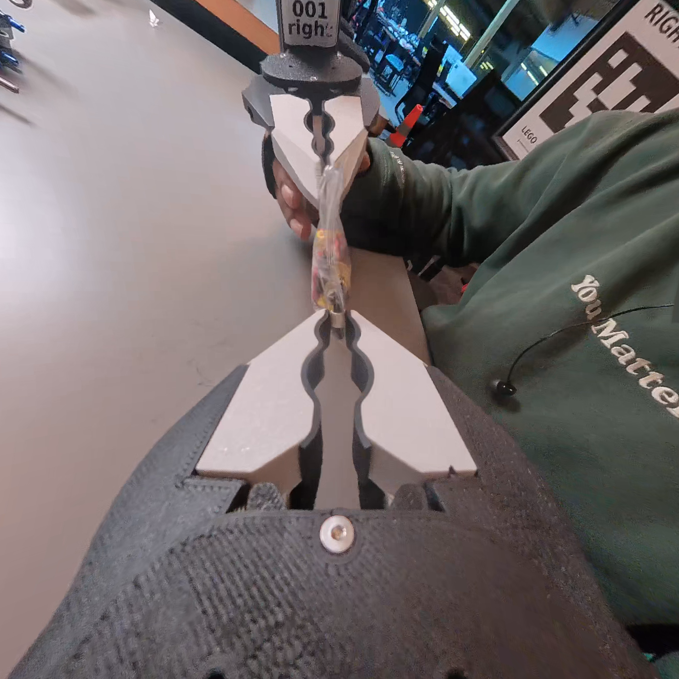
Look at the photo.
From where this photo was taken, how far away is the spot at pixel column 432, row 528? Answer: 0.051 meters.
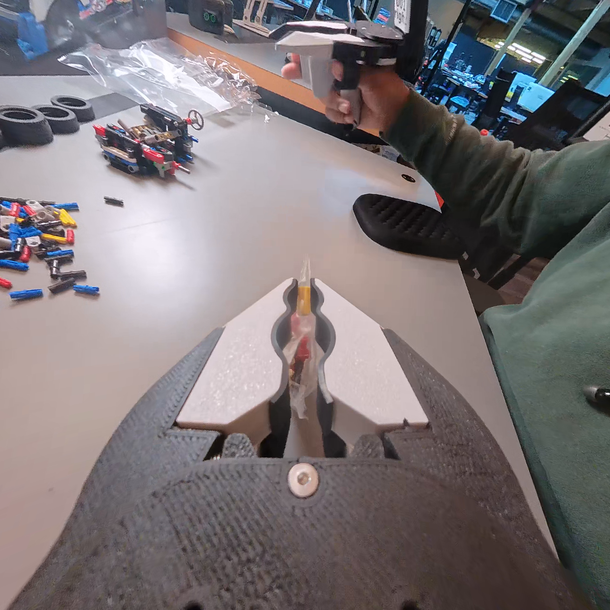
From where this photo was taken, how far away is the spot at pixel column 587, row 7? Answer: 4.131 meters.
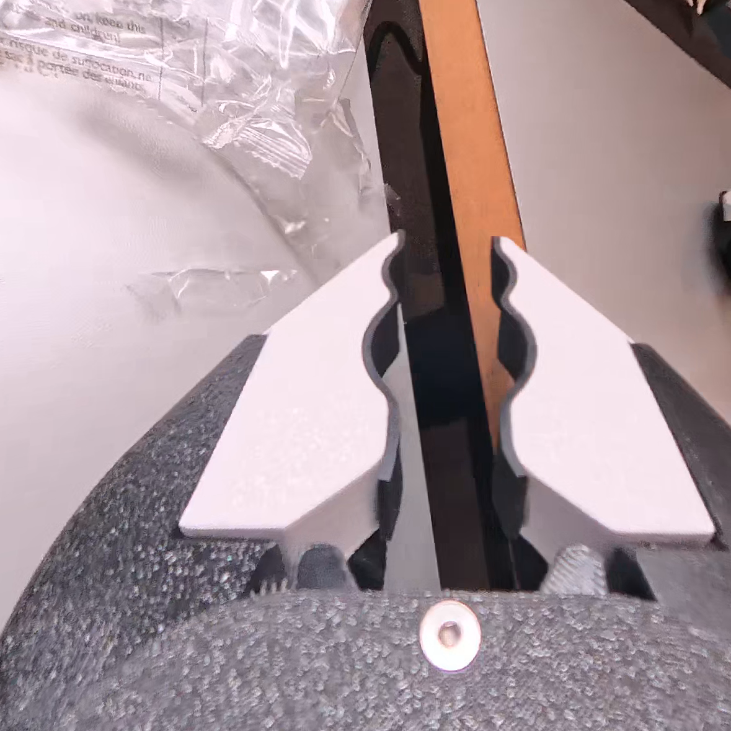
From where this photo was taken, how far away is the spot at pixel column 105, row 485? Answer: 0.079 meters.
